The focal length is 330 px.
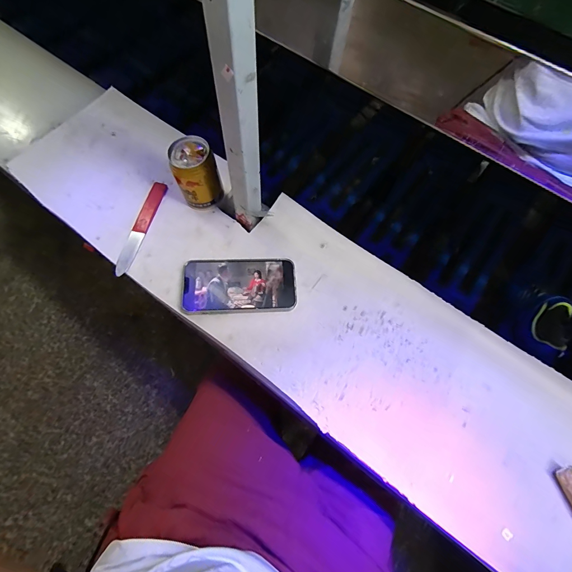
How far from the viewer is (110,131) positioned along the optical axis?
0.584 meters

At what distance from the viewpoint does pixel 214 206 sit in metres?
0.533

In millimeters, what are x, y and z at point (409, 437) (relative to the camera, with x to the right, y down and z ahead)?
(160, 195, 427)

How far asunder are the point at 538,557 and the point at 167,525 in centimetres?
44.8

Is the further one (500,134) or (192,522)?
(500,134)

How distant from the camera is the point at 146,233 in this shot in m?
0.514

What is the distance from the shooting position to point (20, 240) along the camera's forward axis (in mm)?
1325

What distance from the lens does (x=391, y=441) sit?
0.424m

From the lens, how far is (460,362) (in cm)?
46.1

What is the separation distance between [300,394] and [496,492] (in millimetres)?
261

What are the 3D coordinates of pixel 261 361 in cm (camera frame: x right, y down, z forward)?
(-3.4, 10.3, 45.0)

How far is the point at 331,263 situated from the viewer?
0.509 m

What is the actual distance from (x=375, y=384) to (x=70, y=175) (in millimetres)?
585

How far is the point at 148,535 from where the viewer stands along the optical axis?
0.421 metres

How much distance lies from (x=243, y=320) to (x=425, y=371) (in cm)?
26.1

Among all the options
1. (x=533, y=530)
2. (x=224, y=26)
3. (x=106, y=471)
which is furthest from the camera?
(x=106, y=471)

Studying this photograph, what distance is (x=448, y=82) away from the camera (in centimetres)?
67.4

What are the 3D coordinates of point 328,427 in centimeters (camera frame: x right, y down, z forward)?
(5.5, 18.2, 42.7)

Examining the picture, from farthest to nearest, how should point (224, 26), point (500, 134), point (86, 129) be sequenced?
point (500, 134), point (86, 129), point (224, 26)

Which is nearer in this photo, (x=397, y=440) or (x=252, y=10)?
(x=252, y=10)

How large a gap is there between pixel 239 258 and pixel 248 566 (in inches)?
14.87

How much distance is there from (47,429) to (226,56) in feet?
4.079

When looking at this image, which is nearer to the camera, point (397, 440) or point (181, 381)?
point (397, 440)
